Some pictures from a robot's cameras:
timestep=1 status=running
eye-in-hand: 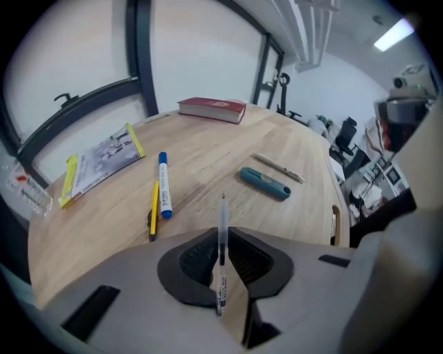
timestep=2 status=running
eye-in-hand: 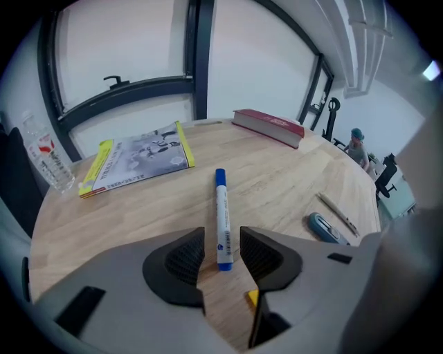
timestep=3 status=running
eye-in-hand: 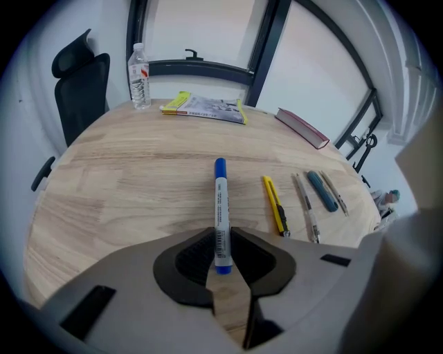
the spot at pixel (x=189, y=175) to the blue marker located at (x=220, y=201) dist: 6.3 centimeters
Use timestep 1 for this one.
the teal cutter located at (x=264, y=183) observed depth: 18.6 centimeters
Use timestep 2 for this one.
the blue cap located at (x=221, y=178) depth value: 16.6 centimeters
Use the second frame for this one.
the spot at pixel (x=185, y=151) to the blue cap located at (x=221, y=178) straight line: 10.4 centimeters
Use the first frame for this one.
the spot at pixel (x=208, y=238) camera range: 8.8 centimeters
